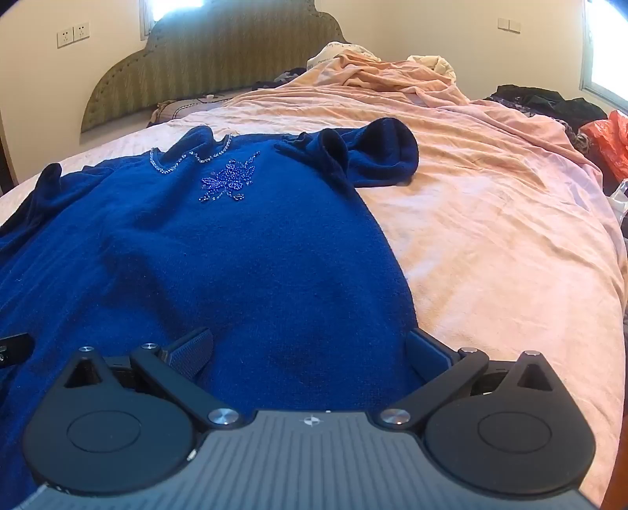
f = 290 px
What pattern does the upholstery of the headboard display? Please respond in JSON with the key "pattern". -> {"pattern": "vertical stripes"}
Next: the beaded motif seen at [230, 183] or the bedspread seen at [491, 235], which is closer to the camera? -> bedspread
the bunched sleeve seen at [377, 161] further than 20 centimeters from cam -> Yes
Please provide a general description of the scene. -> The scene shows a bedroom in which a garment is laid out on a bed with rumpled bedding. A headboard stands against a pale wall, and further fabric items are piled beyond the bed. The gripper's dark fingers are visible in the foreground.
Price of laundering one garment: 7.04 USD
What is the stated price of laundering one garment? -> The stated price of laundering one garment is 7.04 USD.
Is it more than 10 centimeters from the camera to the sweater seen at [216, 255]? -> Yes
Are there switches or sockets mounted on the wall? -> Yes, there are.
